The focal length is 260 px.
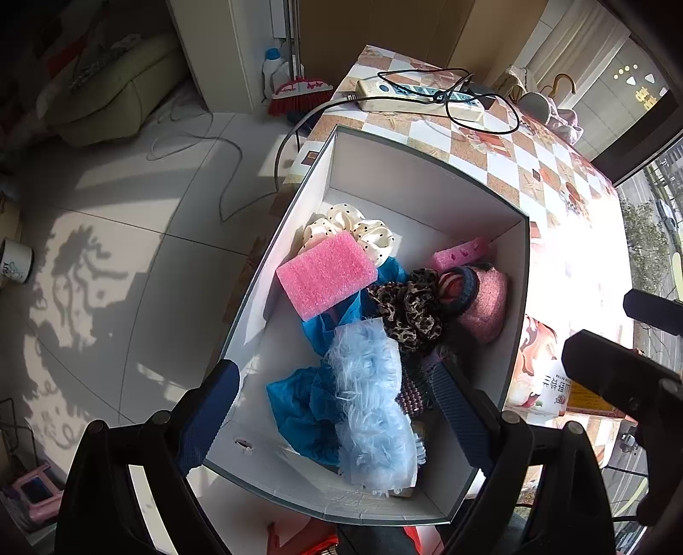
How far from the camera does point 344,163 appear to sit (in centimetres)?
24.0

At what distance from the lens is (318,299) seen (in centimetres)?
19.6

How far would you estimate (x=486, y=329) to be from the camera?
192 millimetres

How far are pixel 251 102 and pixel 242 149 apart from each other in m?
0.254

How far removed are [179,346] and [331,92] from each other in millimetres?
1123

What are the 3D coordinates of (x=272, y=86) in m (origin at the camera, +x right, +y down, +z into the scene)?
(-0.278, -0.911, 0.879)

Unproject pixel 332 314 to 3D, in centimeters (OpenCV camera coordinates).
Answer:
(-0.2, 2.0, 22.6)

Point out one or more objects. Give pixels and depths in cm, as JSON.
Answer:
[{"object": "leopard scrunchie", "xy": [410, 310], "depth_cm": 21.0}, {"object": "red broom", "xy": [299, 92], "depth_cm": 80.7}, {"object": "pink foam block", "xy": [327, 276], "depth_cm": 20.0}, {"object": "navy cuff", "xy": [468, 291], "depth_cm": 18.8}, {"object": "dotted white scrunchie", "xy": [367, 226], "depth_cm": 23.6}, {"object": "white box", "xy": [427, 179], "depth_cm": 22.2}]

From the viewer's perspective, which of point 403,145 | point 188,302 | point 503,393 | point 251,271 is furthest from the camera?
point 188,302

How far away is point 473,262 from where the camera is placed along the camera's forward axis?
0.240 m

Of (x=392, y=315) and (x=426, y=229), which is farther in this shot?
(x=426, y=229)

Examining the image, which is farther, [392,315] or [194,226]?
[194,226]

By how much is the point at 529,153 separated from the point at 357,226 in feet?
1.377

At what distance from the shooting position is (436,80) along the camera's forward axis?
14.35 inches

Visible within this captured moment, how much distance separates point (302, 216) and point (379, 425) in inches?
6.96

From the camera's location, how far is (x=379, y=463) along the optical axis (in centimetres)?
13.7

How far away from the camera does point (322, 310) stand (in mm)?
199

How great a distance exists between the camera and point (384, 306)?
217mm
